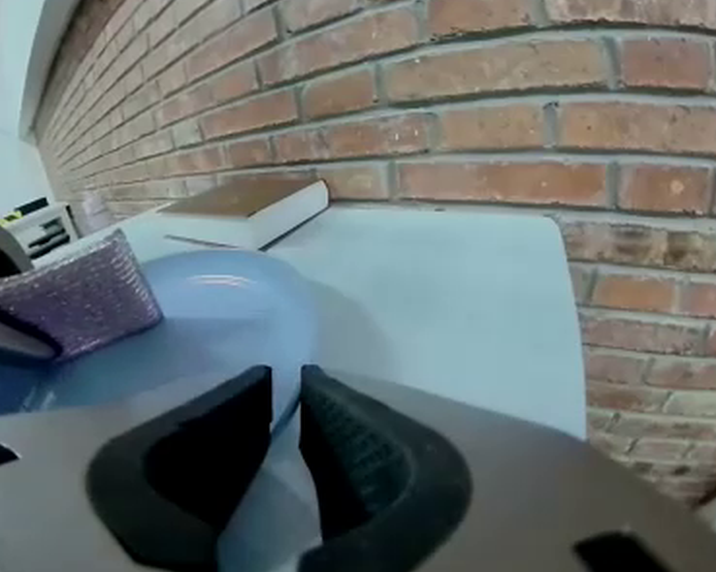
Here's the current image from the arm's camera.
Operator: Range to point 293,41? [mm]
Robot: 297 mm.
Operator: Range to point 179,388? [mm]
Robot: 151 mm.
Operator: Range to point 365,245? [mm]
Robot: 302 mm.
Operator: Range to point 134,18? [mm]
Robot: 355 mm.
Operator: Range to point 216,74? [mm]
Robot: 369 mm.
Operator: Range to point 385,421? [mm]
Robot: 79 mm.
